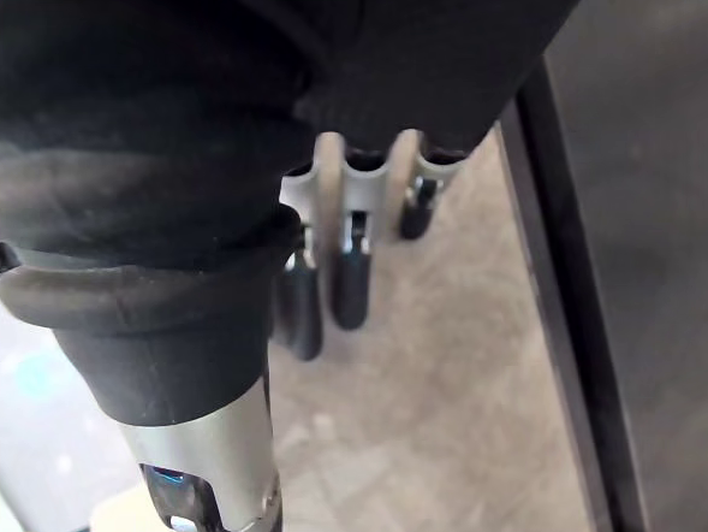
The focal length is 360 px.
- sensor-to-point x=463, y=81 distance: 7.1 centimeters.
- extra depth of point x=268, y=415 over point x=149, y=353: 2.5 centimeters.
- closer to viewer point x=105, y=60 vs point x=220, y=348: Point x=105, y=60.
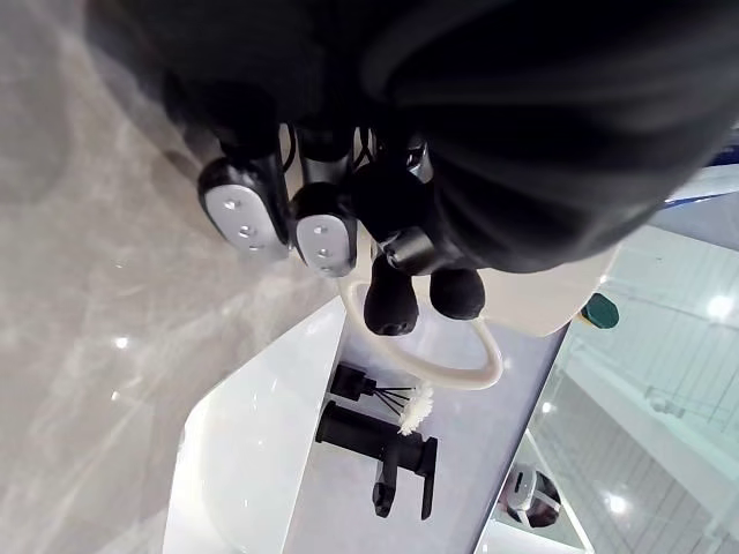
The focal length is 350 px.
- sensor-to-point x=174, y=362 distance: 9.1 centimeters.
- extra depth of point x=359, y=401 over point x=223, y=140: 41.1 centimeters.
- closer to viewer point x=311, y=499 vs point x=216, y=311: Point x=216, y=311.
